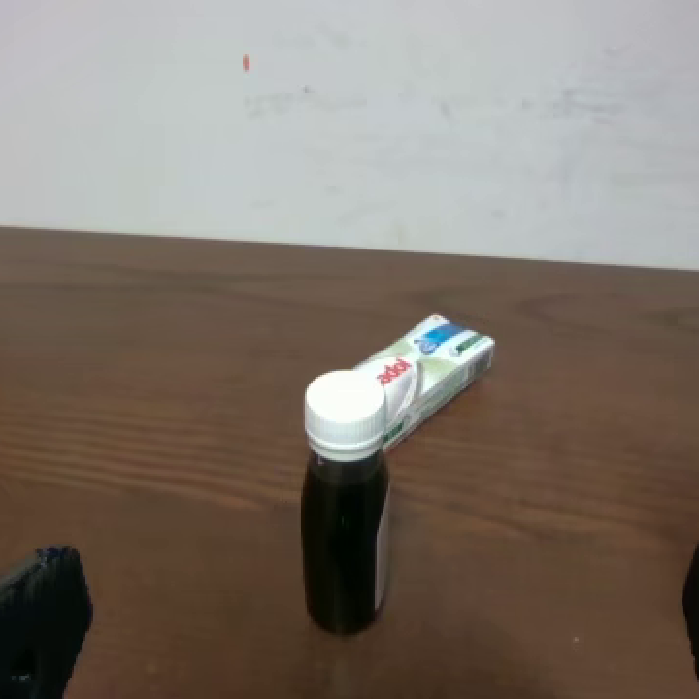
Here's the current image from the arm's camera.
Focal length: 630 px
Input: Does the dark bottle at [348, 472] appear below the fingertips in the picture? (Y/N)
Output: N.
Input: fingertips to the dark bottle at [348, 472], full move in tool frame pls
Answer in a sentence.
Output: The fingertips will meet the dark bottle at [348, 472] after a gripper-frame move of 8 millimeters left, 71 millimeters down and 119 millimeters forward.
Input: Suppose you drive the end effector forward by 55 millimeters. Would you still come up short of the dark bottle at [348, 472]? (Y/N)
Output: Y
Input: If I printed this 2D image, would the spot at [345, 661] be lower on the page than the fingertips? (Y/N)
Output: Y.
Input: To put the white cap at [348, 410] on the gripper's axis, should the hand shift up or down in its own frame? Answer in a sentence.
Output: In the tool frame, the vertical direction toward the white cap at [348, 410] is down.
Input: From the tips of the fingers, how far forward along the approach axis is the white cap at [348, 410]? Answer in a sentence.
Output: The approach depth from the fingertips to the white cap at [348, 410] is about 124 millimeters.
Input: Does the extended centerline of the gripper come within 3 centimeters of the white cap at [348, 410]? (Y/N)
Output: N
